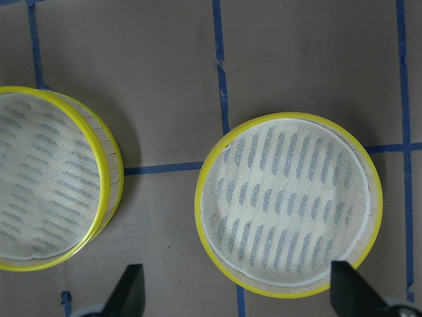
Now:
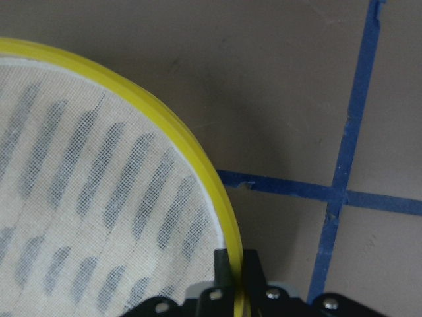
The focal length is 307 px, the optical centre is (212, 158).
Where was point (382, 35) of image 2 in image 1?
[408, 70]
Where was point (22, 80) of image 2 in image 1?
[268, 128]
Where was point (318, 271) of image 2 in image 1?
[407, 186]
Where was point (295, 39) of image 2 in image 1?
[369, 81]
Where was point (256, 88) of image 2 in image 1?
[357, 107]
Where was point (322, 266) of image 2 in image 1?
[408, 183]
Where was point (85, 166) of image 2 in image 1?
[296, 158]
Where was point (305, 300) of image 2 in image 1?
[404, 200]
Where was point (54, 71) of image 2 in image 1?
[281, 121]
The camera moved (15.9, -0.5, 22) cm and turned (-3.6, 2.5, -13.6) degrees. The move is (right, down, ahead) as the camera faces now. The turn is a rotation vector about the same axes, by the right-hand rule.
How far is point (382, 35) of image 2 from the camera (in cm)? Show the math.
Match in image 1: (408, 70)
Lens distortion: small
Corrected for the turn = (408, 70) rotated by (3.6, -2.5, 13.6) degrees = (410, 99)
Shift in y = 99 - 35 = 64 px
Pixels from centre = 99 - 158 = -59 px
Depth = (focal length * move down - pixels from centre * move ahead) / shift = (307 * (-0.5) - (-59) * 22) / 64 = (-153.5 - (-1298)) / 64 = 1144.5 / 64 = 17.9 cm
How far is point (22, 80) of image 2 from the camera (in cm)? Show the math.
Match in image 1: (268, 128)
Lens distortion: small
Corrected for the turn = (268, 128) rotated by (3.6, -2.5, 13.6) degrees = (262, 121)
Shift in x = 262 - 22 = 240 px
Pixels from centre = 262 - 212 = 50 px
Depth = (focal length * move right - pixels from centre * move ahead) / shift = (307 * 15.9 - 50 * 22) / 240 = (4881.3 - 1100) / 240 = 3781.3 / 240 = 15.8 cm
